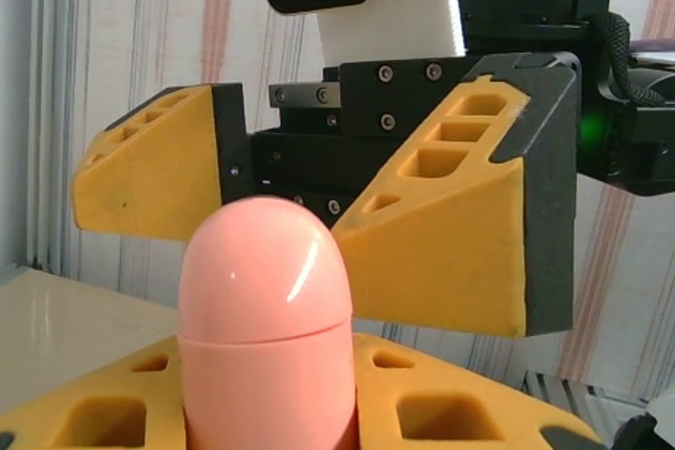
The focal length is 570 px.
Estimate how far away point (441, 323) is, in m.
0.101
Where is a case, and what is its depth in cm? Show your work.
Position in the image: (266, 311)
Edge pixels: (180, 357), (352, 350)
Apparent span = sqrt((352 - 180)**2 + (357 - 350)**2) = 172 px
True span ~ 2.0 cm
Distance = focal length * true span / apparent span = 570 * 2.0 / 172 = 6.6 cm
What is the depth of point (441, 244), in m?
0.098
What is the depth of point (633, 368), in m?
0.696
